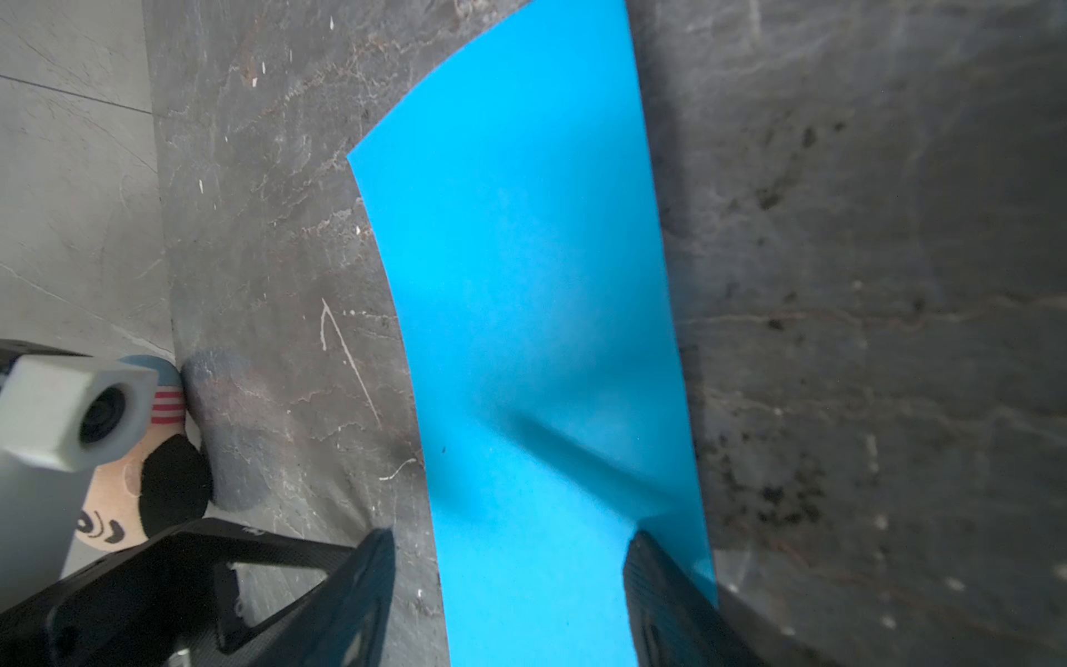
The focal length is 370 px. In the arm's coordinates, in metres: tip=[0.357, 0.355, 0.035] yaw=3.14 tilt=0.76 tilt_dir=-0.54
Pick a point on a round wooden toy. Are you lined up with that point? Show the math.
Round wooden toy: at (151, 479)
Spot straight below the gripper: (550, 511)
Error right in the image ~ -0.387 m
Error up in the image ~ -0.094 m (measured parallel to the ground, though from here the point appears above the landing spot)
Image right, in the arm's axes = (cos(yaw), sin(yaw)) = (cos(3.14), sin(3.14)) = (-1.000, 0.002)
Image up, in the arm's axes = (-sin(yaw), cos(yaw)) = (-0.002, -1.000)
Move = error right * image right + error up * image up = -0.387 * (-1.000, 0.002) + (-0.094) * (-0.002, -1.000) = (0.387, 0.093) m
New position = tip + move = (0.357, 0.355) + (0.387, 0.093) = (0.744, 0.448) m
Length of the move = sqrt(0.387**2 + 0.093**2) = 0.398 m
Lined up (within 0.02 m)? 0.398 >= 0.02, so no
